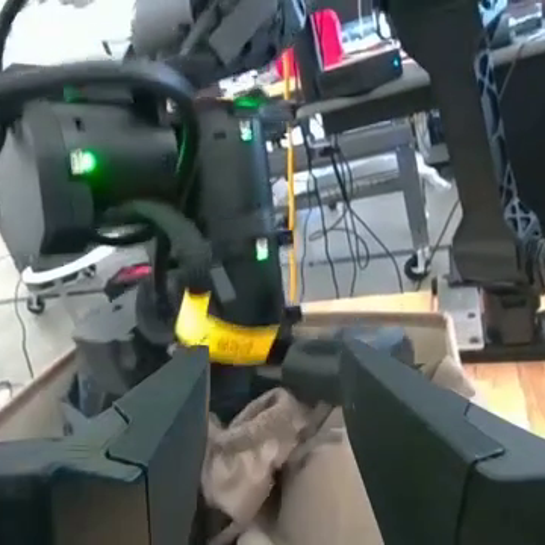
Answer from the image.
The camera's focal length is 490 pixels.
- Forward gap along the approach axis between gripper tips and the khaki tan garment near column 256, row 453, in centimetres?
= 9.8
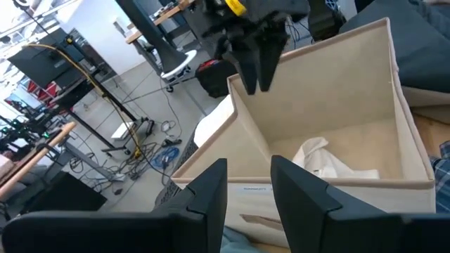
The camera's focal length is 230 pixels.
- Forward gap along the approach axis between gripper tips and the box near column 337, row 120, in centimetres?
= 36.4
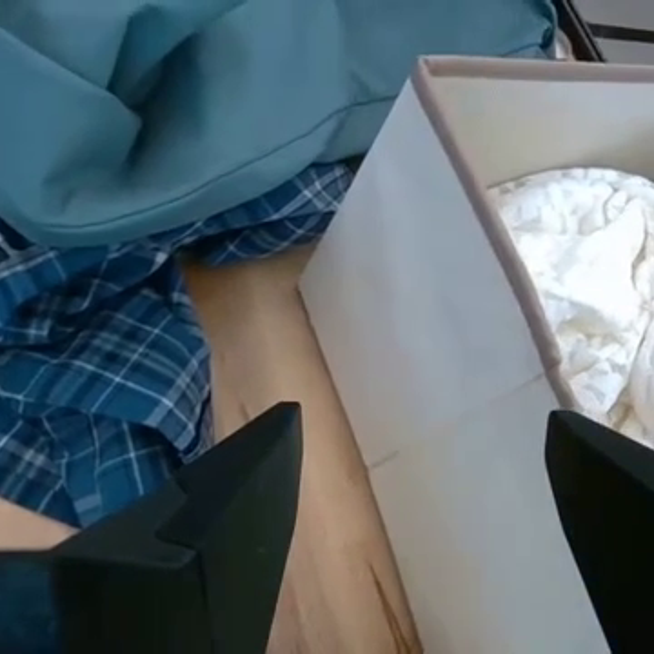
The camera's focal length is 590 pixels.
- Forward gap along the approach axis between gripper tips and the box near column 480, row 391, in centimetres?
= 13.0
